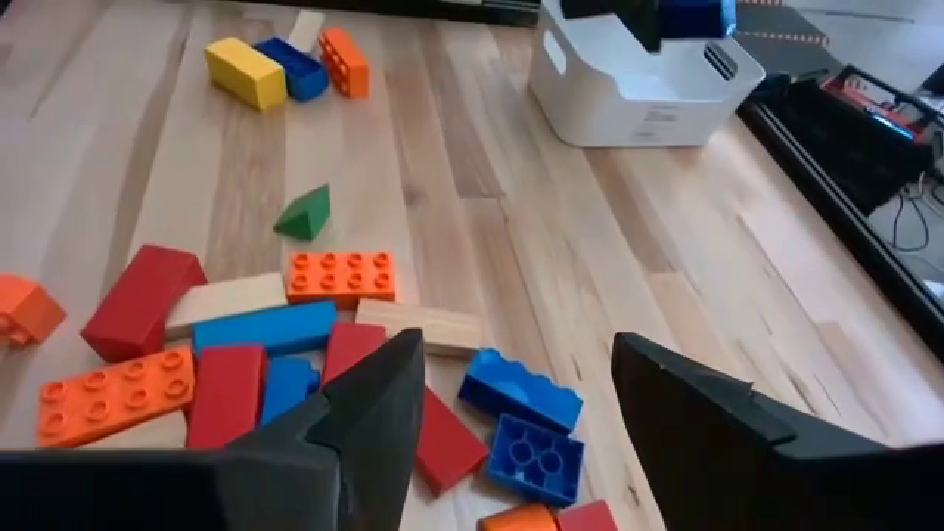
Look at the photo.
Should someone push the longer blue block located at (x=292, y=381) leftward, as the camera sees it, to bring it within the gripper's reach? no
Would a depth camera at this viewpoint give the longer blue block located at (x=292, y=381) a greater depth reading than the yellow block located at (x=247, y=73)? no
Under the convention that brightness falls off with distance from the lens in a depth image, which object shows up more dimly, the small blue block located at (x=306, y=74) or the longer blue block located at (x=292, y=381)? the small blue block
